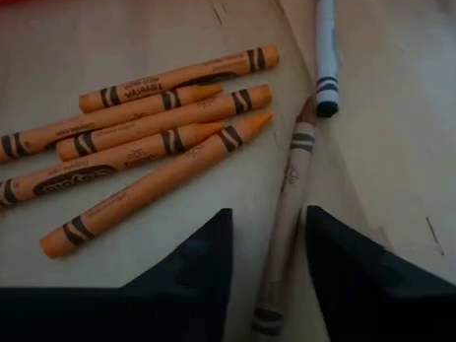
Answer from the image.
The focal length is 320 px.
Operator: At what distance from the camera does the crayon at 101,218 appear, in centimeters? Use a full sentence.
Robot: The distance from the camera to the crayon at 101,218 is 10.6 cm.
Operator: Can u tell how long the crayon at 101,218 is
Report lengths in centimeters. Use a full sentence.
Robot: Measured end to end, the crayon at 101,218 is approximately 9.2 cm.
